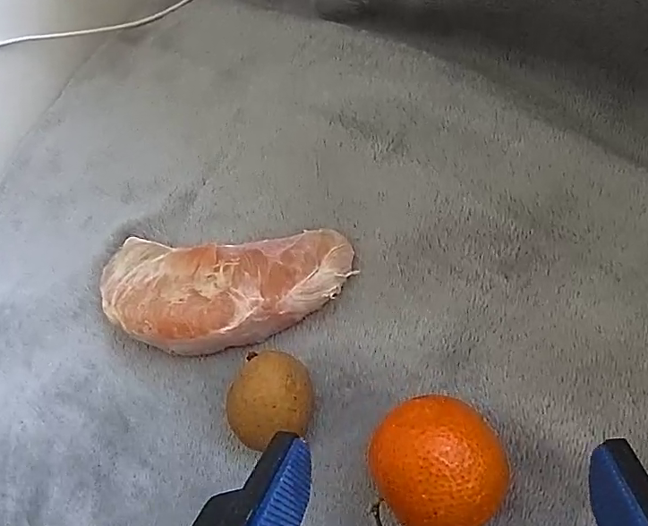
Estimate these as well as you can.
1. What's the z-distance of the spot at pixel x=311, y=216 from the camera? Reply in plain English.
It's 19.1 centimeters away.
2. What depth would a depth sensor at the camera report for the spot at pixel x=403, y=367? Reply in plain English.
About 15.8 centimeters from the camera.
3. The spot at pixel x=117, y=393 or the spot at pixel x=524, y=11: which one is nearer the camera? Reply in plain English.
The spot at pixel x=524, y=11 is nearer.
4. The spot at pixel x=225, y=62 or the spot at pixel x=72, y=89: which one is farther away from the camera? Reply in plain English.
The spot at pixel x=72, y=89, I'd say.
